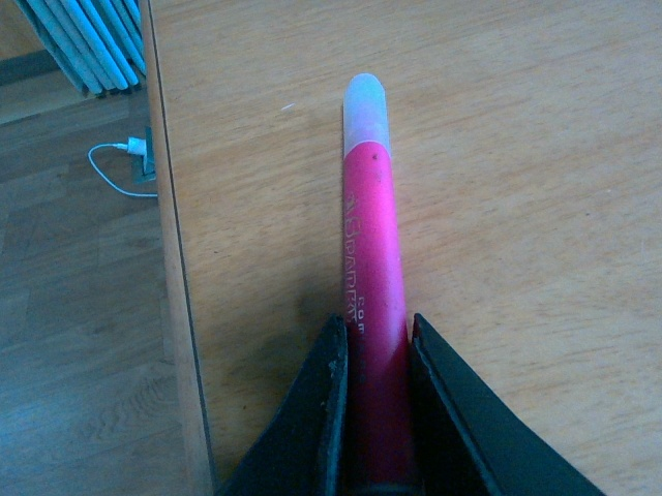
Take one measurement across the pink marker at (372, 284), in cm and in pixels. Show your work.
True size: about 1.4 cm
Endpoints: (345, 286), (403, 282)
Apparent size = sqrt((403 - 345)^2 + (286 - 282)^2) = 58 px
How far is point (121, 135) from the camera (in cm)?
93.1
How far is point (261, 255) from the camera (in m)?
0.125
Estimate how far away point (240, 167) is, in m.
0.146
